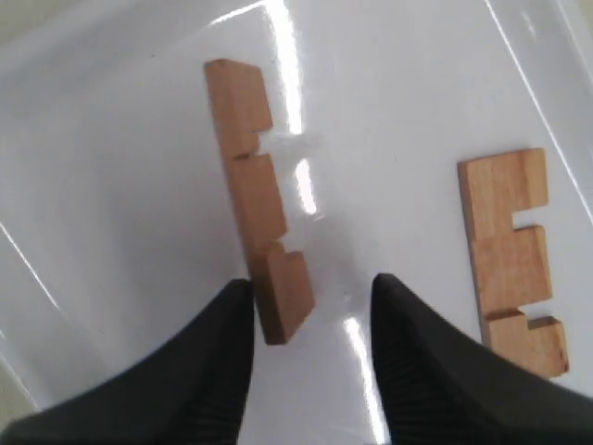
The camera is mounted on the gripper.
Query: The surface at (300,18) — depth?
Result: 13.8 cm
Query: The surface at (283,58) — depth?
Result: 13.9 cm
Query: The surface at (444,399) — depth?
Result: 6.7 cm
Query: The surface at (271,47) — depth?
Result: 13.8 cm
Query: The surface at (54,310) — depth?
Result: 14.0 cm
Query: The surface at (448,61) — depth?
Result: 14.4 cm
